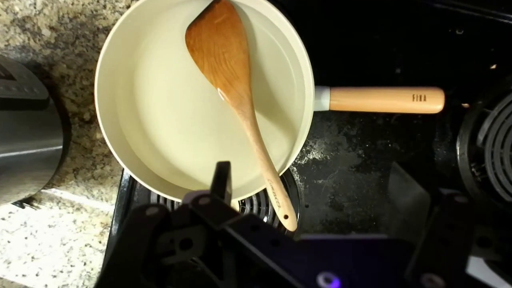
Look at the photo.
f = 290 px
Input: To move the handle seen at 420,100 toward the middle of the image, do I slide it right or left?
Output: left
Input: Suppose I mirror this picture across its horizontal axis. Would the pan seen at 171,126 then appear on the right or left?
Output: left
